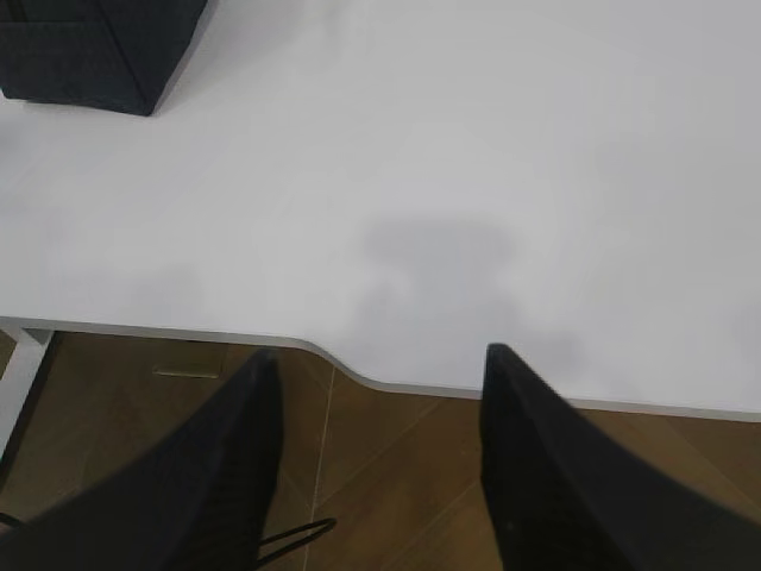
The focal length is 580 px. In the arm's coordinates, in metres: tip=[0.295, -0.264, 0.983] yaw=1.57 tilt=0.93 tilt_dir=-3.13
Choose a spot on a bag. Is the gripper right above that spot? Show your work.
Bag: pixel (101, 54)
Where the gripper would land: (377, 510)
Offset right in the image ~ -0.187 m
Offset up in the image ~ 0.290 m
Image right, in the arm's axes = (cos(yaw), sin(yaw)) = (cos(1.57), sin(1.57)) = (0.001, 1.000)
Image up, in the arm's axes = (-sin(yaw), cos(yaw)) = (-1.000, 0.001)
Move = offset right * image right + offset up * image up = -0.187 * (0.001, 1.000) + 0.290 * (-1.000, 0.001) = (-0.290, -0.187) m
Target = tip + move = (0.295, -0.264) + (-0.290, -0.187) = (0.005, -0.451) m
Distance to move = sqrt((-0.290)**2 + (-0.187)**2) = 0.345 m
Lined up (within 0.02 m)? 0.345 >= 0.02, so no
